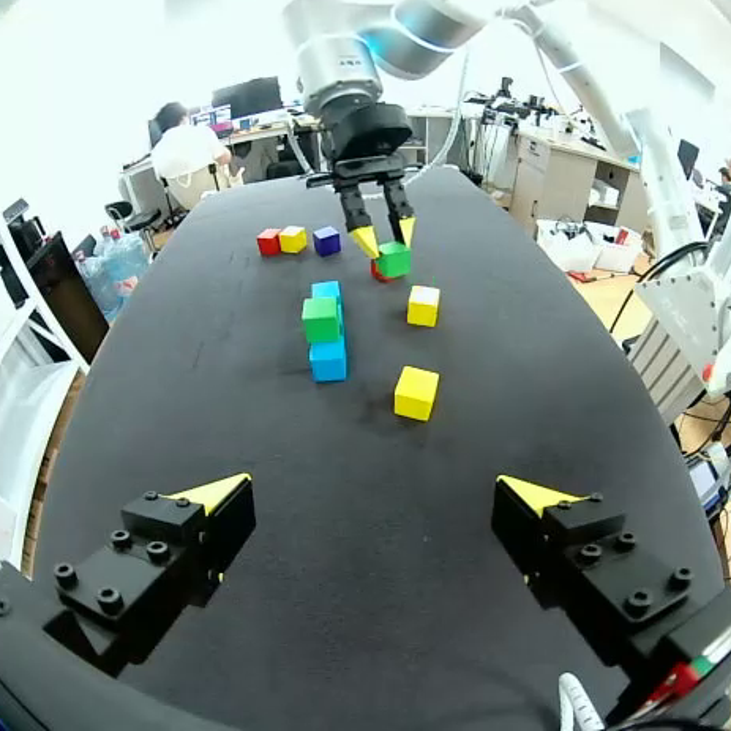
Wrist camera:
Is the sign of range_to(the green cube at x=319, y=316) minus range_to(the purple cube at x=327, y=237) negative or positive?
Negative.
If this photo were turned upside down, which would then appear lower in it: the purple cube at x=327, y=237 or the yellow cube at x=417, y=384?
The purple cube.
